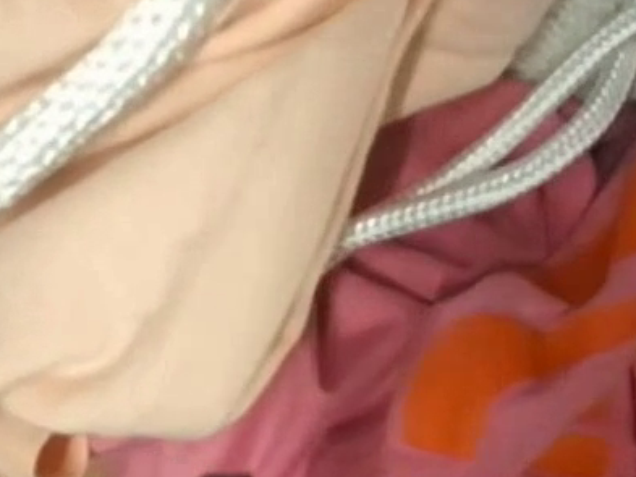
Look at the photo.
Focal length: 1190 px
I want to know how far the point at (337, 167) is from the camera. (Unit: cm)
That's 21.1 cm.
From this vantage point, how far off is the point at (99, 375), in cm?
Estimated at 22.4 cm.
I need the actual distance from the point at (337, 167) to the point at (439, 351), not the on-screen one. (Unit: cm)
Approximately 4.1 cm.
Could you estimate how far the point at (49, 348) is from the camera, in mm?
I'd estimate 226 mm.
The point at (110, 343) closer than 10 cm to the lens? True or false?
False.
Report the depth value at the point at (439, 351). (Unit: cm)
Looks like 22.4 cm.
